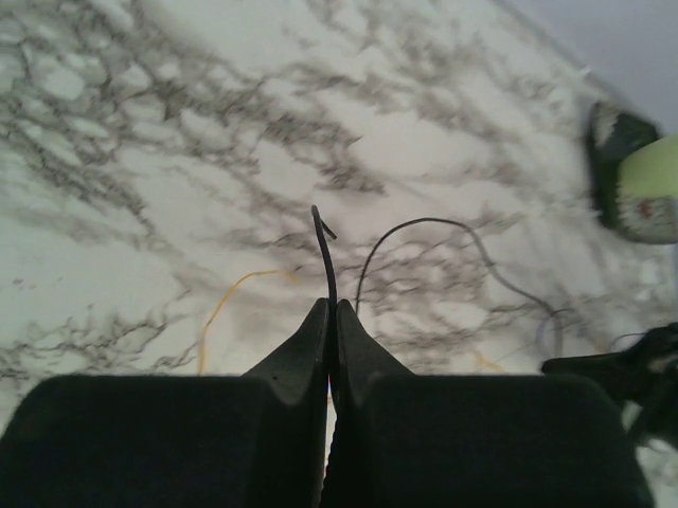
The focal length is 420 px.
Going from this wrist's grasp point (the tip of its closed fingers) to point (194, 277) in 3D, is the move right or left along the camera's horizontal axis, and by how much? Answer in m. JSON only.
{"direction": "left", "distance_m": 0.092}

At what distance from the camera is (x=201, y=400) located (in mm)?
33

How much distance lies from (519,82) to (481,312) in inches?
12.06

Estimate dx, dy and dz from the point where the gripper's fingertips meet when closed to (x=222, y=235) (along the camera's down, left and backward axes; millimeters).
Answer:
(-32, 77, -147)

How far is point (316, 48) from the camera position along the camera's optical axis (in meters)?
0.365

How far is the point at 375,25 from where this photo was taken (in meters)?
0.407

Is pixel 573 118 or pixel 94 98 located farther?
pixel 573 118

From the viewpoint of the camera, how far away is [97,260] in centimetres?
25.5

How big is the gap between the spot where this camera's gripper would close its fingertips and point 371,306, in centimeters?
20.6

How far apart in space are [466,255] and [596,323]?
235mm

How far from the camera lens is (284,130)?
33.6cm

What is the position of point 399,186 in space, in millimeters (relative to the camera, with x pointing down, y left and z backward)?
(-64, -57, -388)

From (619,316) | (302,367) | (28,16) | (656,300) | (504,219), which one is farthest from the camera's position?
(656,300)

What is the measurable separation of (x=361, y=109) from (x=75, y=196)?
243mm

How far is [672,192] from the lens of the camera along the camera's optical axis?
0.549m

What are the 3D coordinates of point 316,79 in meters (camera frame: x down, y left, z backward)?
(-0.153, 0.020, -0.360)

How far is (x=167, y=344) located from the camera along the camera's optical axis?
0.267 meters

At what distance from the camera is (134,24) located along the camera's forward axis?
0.946 ft

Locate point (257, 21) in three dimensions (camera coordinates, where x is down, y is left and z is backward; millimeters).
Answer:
(-193, 67, -339)

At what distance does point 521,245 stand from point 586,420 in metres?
0.475

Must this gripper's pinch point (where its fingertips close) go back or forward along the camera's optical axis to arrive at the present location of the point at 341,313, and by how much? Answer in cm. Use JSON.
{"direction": "back", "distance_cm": 2.2}

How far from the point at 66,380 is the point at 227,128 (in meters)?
0.303

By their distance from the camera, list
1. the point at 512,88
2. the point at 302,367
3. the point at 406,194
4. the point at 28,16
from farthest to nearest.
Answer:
the point at 512,88, the point at 406,194, the point at 28,16, the point at 302,367

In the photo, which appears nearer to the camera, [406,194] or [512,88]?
[406,194]

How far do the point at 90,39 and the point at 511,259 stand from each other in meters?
0.424

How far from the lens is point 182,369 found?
270 mm

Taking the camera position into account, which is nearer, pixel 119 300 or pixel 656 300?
pixel 119 300
